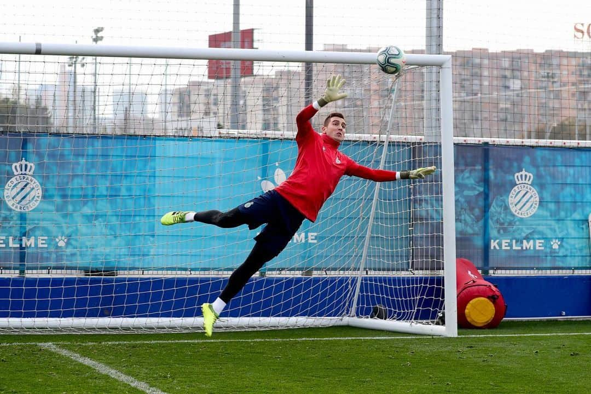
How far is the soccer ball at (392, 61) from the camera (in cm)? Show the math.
Edges: (391, 45), (391, 74)
True span ≈ 28.2 cm
Span in the image = 74 − 45 = 29 px
Focal length ≈ 1540 px
Distance = focal length × true span ÷ span in the image = 1540 × 28.2 ÷ 29 = 1497.5 cm
